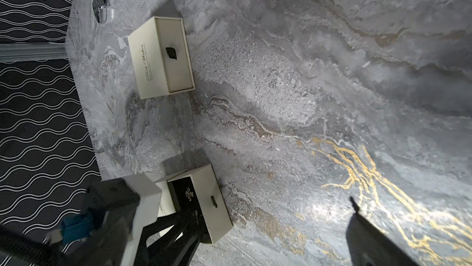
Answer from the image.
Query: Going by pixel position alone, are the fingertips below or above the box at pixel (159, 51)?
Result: In the image, the fingertips are below the box at pixel (159, 51).
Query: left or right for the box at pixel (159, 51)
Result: Left, I think.
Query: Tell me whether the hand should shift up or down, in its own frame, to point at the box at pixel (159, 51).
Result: Shift up.
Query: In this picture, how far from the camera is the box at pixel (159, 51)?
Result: About 9.4 inches.
